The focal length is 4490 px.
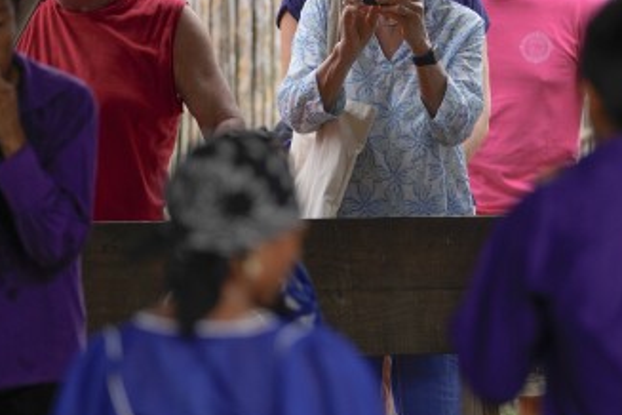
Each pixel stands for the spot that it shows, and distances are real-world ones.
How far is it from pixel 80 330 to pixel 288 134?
14.3 ft

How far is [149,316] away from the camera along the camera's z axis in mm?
7730

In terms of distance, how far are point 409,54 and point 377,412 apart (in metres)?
4.93

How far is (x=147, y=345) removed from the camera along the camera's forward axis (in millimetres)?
7606

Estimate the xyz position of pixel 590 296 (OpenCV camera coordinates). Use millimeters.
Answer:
(477, 151, 7667)

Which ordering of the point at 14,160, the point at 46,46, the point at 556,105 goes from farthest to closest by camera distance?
1. the point at 556,105
2. the point at 46,46
3. the point at 14,160

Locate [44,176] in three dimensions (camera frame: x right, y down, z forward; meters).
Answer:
(-0.56, -0.07, 9.46)

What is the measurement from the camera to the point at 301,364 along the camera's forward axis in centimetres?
748

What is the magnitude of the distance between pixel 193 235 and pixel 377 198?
4.97 metres

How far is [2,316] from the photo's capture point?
377 inches

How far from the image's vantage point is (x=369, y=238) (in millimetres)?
12160

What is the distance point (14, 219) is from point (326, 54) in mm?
3080

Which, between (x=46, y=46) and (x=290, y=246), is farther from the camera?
(x=46, y=46)

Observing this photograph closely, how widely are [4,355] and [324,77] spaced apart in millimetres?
2711

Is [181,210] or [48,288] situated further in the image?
[48,288]

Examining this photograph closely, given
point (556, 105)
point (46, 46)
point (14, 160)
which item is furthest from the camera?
point (556, 105)

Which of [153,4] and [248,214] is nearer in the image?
[248,214]

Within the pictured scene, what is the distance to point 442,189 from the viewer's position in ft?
41.4

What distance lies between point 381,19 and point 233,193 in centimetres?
458

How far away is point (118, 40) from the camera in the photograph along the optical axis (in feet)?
38.6

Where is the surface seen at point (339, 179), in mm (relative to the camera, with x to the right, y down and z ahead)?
(79, -76, 12377)

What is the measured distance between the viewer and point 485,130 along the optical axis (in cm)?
1295

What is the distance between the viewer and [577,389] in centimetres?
776
